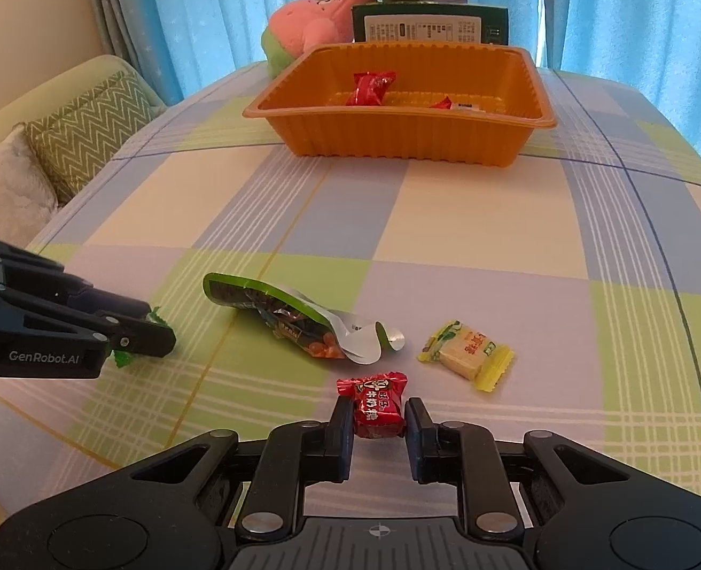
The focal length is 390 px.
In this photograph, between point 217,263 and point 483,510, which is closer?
point 483,510

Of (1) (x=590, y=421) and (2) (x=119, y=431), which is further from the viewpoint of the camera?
(2) (x=119, y=431)

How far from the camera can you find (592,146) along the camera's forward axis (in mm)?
358

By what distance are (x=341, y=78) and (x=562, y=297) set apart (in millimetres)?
394

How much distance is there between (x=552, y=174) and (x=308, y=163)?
0.229m

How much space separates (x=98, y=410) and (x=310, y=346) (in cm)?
14.4

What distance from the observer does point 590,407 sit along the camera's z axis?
0.170m

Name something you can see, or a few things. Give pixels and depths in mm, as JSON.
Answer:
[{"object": "checked tablecloth", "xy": [486, 240], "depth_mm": 268}, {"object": "yellow candy", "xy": [466, 352], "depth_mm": 192}, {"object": "green snack pouch", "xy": [301, 324], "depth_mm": 203}, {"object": "orange tray", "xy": [407, 133], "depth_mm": 328}, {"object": "red candy", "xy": [374, 405], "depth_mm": 135}, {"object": "green box", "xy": [427, 24], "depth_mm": 431}]

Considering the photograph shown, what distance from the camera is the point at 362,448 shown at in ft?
0.574

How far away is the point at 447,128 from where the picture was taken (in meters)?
0.311

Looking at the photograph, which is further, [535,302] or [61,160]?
[61,160]

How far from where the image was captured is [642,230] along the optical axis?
10.22 inches

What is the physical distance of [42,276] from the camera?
172 mm

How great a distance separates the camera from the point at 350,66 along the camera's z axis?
0.456 meters

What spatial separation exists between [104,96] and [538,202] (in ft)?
4.107

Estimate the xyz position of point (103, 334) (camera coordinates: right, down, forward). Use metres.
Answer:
(-0.116, 0.021, 0.161)

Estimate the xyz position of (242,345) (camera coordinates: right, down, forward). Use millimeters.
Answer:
(-64, 35, 228)

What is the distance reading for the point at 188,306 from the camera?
25.7 centimetres
